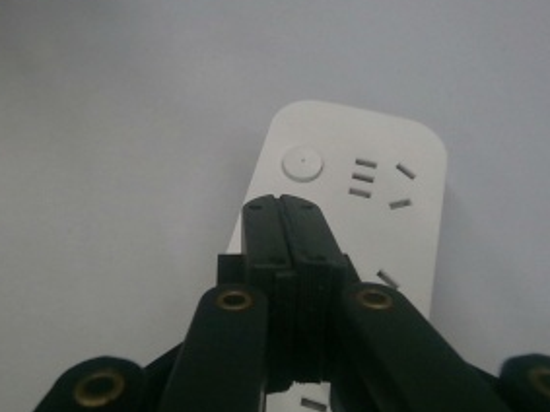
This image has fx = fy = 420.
From where the picture was taken, pixel (376, 255) is about 14.5 cm away.
Looking through the camera, pixel (152, 323) is about 16.2 cm away.
The segment joining pixel (152, 323) and pixel (290, 352) has a length of 10.2 cm.
Judging by eye, pixel (290, 352) is 7.6 cm from the camera.
The range from the camera to pixel (510, 193) is 19.6 cm.
